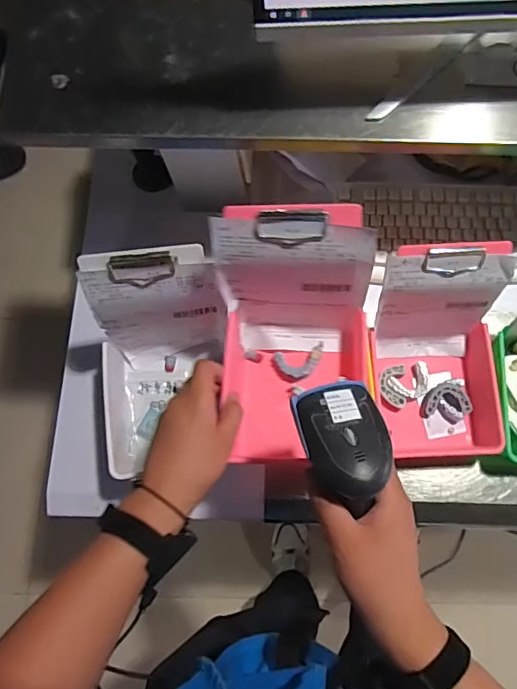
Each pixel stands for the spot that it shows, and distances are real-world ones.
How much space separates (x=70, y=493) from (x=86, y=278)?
0.299m

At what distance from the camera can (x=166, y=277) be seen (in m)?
0.526

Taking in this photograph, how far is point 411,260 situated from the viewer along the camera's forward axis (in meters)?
0.523

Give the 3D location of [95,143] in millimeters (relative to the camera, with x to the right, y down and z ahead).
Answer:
(-170, -211, 533)

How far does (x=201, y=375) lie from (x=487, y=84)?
1.432 feet

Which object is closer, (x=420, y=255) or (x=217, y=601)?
(x=420, y=255)

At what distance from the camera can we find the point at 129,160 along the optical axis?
2.481ft

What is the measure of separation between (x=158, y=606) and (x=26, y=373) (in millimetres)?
964

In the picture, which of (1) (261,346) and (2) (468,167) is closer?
(1) (261,346)

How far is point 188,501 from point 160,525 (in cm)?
3.1

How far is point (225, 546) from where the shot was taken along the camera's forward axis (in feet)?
4.396

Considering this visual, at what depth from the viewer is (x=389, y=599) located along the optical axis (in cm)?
34.9

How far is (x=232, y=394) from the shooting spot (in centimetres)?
53.3

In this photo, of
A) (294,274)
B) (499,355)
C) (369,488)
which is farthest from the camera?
(499,355)

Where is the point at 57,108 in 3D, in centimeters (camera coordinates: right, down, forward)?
(-21.1, -25.0, 53.9)

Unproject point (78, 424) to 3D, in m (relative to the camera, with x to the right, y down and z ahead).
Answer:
(-0.234, 0.105, 0.664)

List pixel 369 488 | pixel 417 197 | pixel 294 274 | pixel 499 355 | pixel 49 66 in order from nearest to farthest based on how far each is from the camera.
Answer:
pixel 369 488 → pixel 294 274 → pixel 49 66 → pixel 499 355 → pixel 417 197

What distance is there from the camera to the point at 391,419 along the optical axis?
0.651 metres

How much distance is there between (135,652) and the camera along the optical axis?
123.8cm

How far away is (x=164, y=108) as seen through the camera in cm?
52.9

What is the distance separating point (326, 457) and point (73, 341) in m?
0.477

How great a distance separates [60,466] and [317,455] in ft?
1.389

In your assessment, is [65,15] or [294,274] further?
[65,15]
